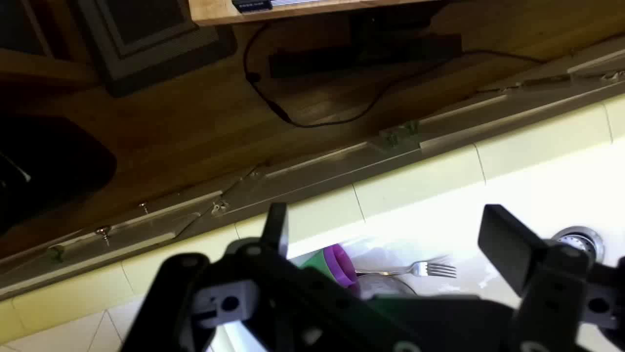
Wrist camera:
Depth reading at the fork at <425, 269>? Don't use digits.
Six hundred sixty-three millimetres

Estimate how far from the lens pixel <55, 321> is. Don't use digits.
Four hundred seventy-three millimetres

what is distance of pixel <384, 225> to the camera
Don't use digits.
Four hundred fifty-nine millimetres

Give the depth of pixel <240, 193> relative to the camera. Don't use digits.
Six hundred seventy-two millimetres

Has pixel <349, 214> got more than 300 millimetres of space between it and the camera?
Yes

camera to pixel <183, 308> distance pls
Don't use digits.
Eighty-nine millimetres

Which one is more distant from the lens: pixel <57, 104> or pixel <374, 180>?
Pixel <57, 104>

